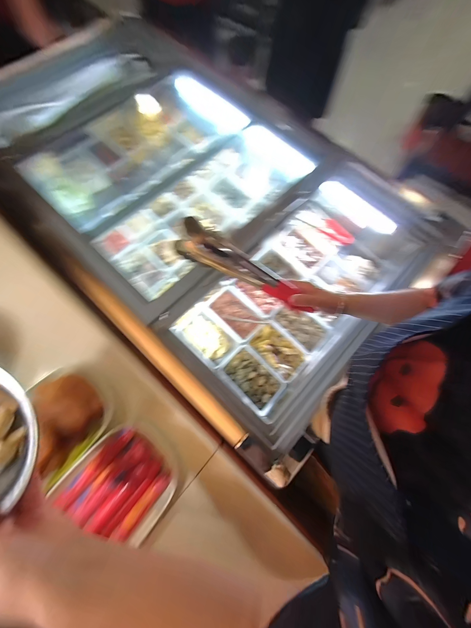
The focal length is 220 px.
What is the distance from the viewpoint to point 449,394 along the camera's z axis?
0.520 ft

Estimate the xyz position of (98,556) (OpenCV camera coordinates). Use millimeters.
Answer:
(-129, 227, 203)

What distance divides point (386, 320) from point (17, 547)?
0.544 metres

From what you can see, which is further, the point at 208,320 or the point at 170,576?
the point at 208,320

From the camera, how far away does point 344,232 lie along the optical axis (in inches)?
32.75

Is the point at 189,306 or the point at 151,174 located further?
the point at 151,174

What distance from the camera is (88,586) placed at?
0.604 ft

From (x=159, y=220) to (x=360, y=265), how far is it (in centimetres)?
81.4

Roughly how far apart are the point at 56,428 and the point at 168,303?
0.327 meters

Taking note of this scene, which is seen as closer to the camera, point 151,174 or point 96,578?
point 96,578

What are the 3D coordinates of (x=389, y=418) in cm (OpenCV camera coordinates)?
(14.6, 9.8, 20.5)

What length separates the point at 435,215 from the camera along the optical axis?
2.099 feet

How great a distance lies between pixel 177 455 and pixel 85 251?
0.558 meters

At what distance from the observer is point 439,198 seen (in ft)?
3.973

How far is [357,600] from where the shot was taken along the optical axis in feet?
0.506

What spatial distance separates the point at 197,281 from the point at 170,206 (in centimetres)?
52.4

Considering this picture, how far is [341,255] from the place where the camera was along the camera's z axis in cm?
90.4

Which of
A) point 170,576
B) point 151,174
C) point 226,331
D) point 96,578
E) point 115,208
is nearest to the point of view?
point 96,578

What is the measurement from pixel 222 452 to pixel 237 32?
9.198 ft

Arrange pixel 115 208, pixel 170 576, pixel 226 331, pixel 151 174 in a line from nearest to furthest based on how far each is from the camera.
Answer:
pixel 170 576, pixel 226 331, pixel 115 208, pixel 151 174

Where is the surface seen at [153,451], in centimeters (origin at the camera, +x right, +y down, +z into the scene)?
(-13.1, 22.1, 34.9)

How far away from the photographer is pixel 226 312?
786 mm

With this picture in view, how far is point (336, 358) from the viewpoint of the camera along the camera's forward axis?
1.950 feet
